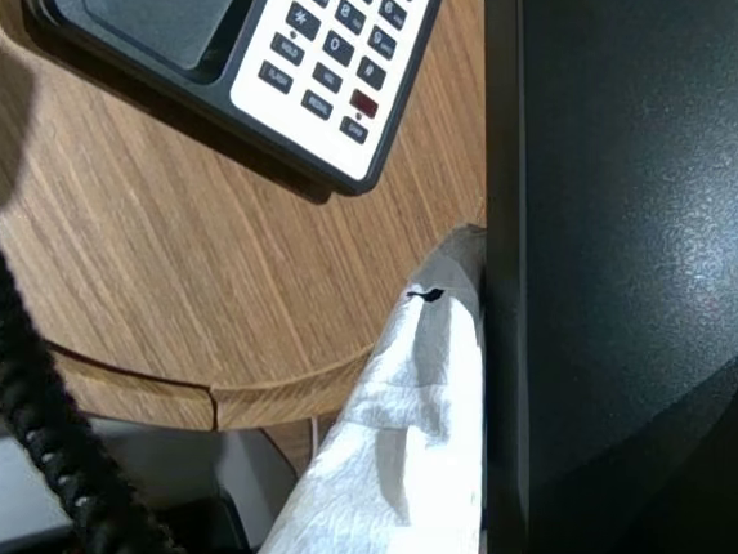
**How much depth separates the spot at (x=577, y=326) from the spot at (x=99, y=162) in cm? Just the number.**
27.1

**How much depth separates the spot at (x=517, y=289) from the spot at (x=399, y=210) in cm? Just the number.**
38.9

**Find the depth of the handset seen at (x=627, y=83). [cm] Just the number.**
9.0

